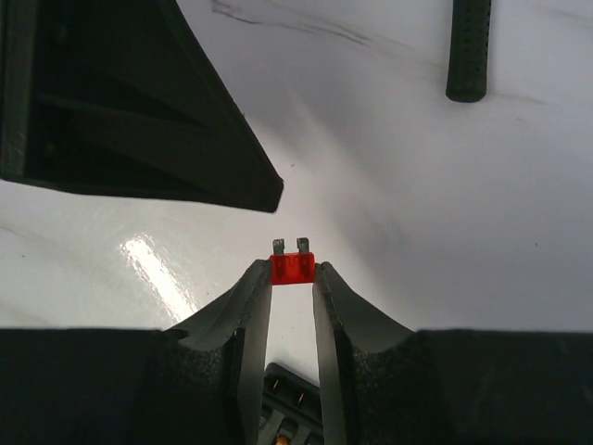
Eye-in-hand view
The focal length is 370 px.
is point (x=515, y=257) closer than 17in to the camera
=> yes
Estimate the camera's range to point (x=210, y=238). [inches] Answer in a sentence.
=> Relative to the camera, point (x=210, y=238) sits at a depth of 9in.
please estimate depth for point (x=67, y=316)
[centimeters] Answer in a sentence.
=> The distance from the camera to point (x=67, y=316) is 23cm.
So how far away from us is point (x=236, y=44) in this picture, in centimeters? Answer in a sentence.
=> Seen from the camera, point (x=236, y=44) lies at a depth of 22cm.
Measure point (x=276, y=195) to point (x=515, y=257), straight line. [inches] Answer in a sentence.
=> The Euclidean distance from point (x=276, y=195) to point (x=515, y=257) measures 6in.
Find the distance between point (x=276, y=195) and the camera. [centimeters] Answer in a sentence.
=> In camera coordinates, point (x=276, y=195) has a depth of 13cm.
